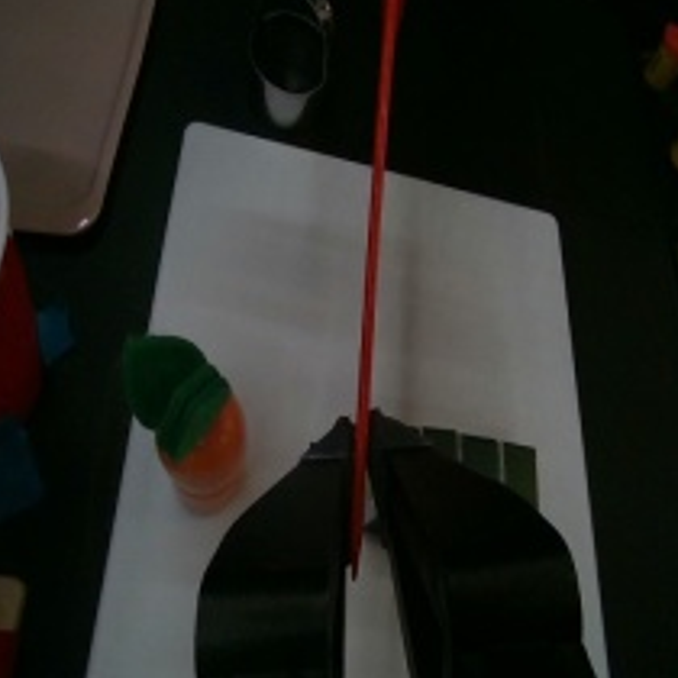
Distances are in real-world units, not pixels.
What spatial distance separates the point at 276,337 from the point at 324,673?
0.247 metres

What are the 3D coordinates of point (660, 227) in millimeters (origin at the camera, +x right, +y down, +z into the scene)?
(270, -70, 417)

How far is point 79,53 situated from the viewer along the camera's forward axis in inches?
13.40

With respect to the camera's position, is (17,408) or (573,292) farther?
(573,292)

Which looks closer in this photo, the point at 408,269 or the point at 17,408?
the point at 17,408

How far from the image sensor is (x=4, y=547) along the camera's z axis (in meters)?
0.246

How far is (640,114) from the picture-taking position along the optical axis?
45.8cm

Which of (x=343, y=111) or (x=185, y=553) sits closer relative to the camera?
(x=185, y=553)

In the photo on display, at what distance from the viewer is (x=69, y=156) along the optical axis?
0.316m

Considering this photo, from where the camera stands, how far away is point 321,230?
0.342m

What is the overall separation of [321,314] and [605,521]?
209 millimetres

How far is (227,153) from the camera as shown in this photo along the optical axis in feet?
1.130

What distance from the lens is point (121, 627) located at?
0.802ft

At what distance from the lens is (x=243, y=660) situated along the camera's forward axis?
0.227ft

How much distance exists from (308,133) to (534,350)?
19.8 cm

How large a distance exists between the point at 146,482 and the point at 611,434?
29.9cm

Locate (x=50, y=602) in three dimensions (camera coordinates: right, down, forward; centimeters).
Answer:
(-13.9, 9.5, 24.3)

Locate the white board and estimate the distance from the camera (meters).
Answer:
(550, 350), 0.352 meters
